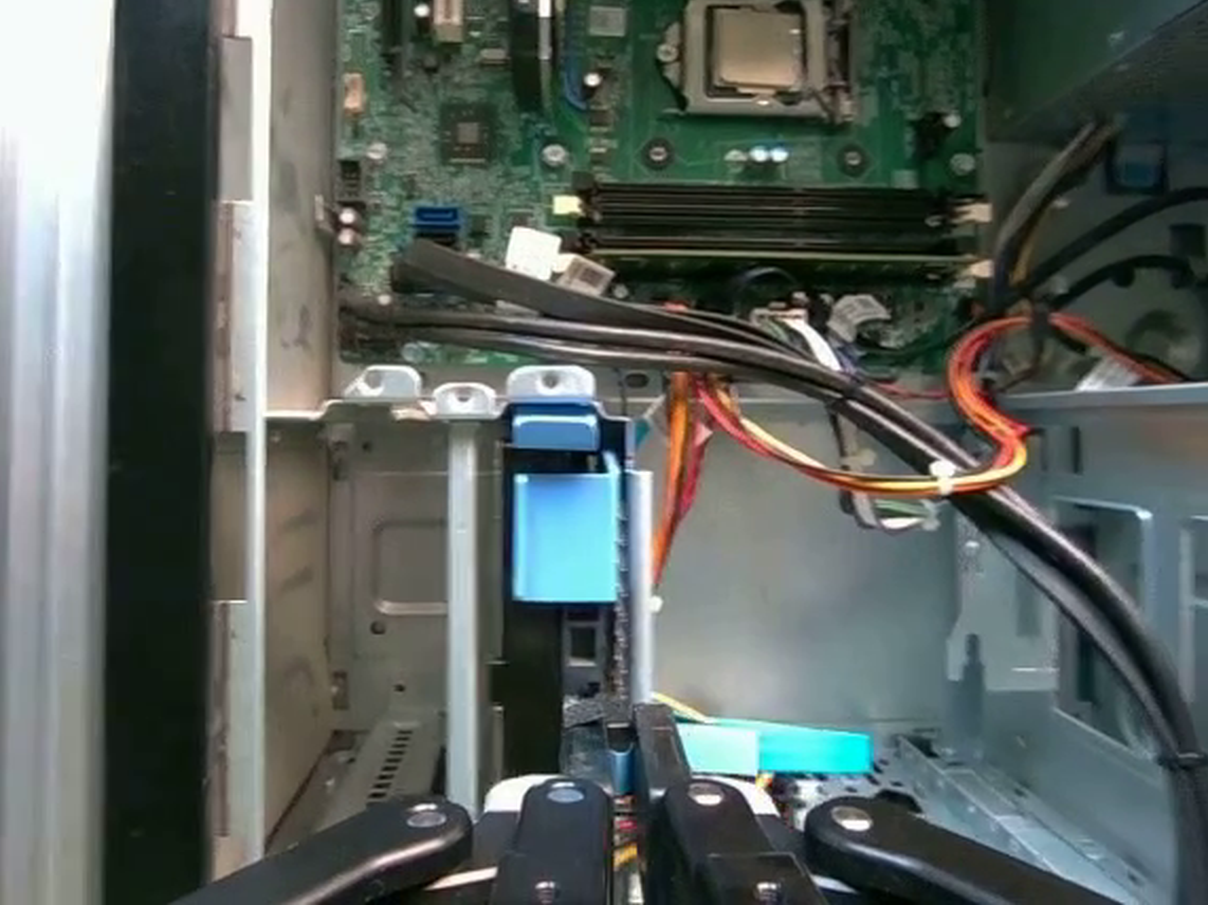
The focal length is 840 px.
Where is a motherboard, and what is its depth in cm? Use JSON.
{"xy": [661, 96], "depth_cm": 31.6}
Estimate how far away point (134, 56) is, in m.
0.15
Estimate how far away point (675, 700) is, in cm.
33.2
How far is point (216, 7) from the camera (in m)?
0.15
